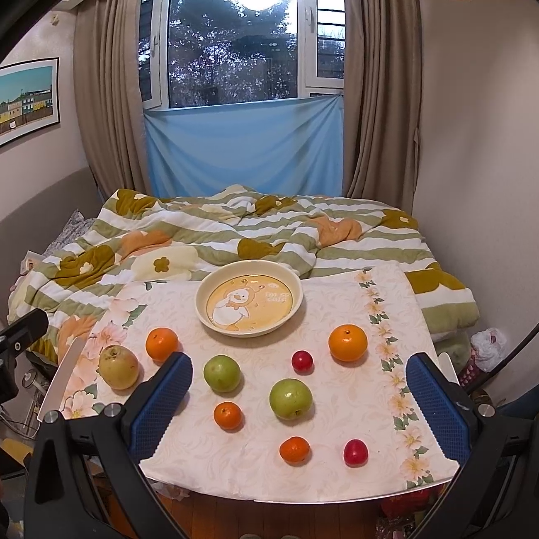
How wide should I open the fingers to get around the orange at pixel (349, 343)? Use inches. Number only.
2.3
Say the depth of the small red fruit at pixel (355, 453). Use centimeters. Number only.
24.6
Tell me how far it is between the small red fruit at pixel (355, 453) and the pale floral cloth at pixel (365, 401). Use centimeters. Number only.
8.9
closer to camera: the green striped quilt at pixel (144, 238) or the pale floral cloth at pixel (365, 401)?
pale floral cloth
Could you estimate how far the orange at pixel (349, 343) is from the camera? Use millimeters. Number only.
358
